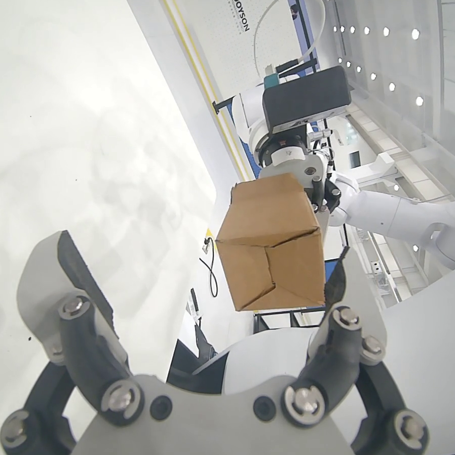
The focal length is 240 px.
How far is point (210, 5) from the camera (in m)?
2.25
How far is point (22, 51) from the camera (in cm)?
25.5
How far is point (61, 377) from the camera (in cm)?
7.3
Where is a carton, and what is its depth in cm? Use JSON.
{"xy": [268, 238], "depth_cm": 19.4}
